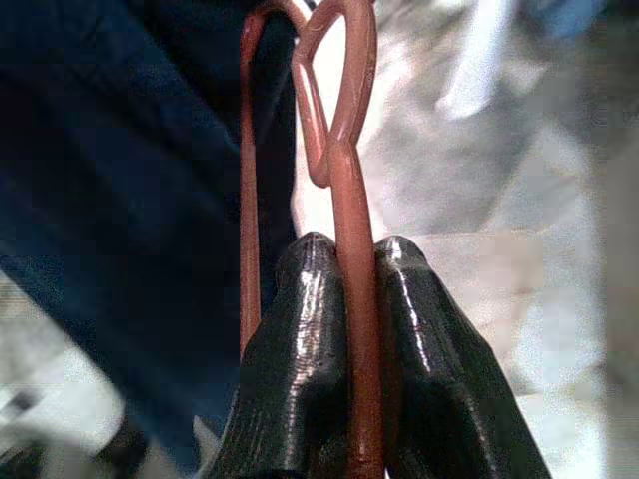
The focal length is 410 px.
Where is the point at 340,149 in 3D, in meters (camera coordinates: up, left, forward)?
(0.018, -0.005, 0.087)

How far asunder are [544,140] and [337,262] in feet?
3.158

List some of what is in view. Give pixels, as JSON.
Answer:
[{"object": "red wire hanger", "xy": [355, 328]}]

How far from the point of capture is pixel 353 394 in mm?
67

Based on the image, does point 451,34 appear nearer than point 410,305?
No

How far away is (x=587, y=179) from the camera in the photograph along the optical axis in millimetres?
847

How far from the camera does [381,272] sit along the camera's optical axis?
0.075 meters

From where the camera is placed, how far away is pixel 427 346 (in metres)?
0.060

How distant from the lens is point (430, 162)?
0.889 m

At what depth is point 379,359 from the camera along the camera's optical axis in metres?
0.070

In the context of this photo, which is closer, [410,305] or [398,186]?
[410,305]

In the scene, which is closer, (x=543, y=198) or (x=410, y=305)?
(x=410, y=305)

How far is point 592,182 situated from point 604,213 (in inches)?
2.70

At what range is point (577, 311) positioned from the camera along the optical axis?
79.1 centimetres

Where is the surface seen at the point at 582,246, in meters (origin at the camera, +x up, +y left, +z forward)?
(-0.023, -0.532, 0.818)

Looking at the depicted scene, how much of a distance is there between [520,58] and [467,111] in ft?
0.641

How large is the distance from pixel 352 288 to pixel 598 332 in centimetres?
90.0

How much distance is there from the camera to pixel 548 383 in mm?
752
